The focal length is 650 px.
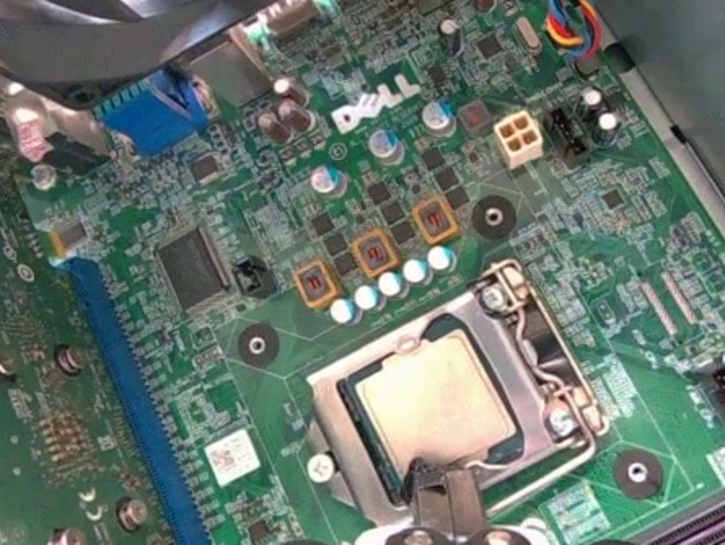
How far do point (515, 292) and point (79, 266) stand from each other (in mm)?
125

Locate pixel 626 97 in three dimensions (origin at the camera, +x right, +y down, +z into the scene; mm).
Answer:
(74, -49, 173)

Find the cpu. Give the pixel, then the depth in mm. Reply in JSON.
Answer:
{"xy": [434, 402], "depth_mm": 168}

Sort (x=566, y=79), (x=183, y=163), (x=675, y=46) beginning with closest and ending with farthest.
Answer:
1. (x=675, y=46)
2. (x=566, y=79)
3. (x=183, y=163)

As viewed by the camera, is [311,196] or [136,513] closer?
[136,513]

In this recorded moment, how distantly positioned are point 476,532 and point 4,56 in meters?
0.124

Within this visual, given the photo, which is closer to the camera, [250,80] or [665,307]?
[665,307]

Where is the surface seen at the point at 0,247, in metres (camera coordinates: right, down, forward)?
(-0.091, -0.007, 0.169)

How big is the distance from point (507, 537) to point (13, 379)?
0.367ft

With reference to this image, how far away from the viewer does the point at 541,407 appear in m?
0.164

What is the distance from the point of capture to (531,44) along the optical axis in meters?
0.177

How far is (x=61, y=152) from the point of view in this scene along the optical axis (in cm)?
19.1

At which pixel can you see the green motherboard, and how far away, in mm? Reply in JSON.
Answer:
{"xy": [383, 186], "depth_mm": 183}

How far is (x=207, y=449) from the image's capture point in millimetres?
187

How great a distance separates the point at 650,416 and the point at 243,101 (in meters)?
0.145

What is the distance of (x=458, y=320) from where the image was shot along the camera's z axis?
170 millimetres

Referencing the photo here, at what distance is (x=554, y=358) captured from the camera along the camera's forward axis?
16.6cm

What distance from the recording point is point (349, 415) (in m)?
0.174

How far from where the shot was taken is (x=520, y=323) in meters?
0.168
